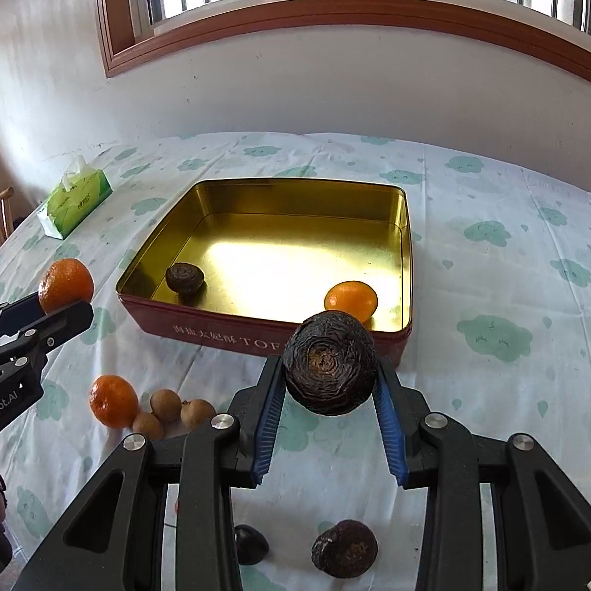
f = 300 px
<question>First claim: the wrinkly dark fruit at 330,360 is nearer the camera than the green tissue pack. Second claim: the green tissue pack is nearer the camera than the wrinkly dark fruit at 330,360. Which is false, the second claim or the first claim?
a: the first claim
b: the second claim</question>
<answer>b</answer>
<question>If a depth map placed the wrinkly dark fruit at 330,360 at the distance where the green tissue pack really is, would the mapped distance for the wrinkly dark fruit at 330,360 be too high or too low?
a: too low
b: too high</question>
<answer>b</answer>
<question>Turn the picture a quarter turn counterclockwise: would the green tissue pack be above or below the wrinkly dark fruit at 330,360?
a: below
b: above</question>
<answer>a</answer>
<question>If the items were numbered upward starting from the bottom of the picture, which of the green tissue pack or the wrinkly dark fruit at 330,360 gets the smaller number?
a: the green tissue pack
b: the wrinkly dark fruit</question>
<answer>b</answer>
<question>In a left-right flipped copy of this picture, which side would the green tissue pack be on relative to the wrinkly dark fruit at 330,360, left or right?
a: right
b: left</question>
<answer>a</answer>
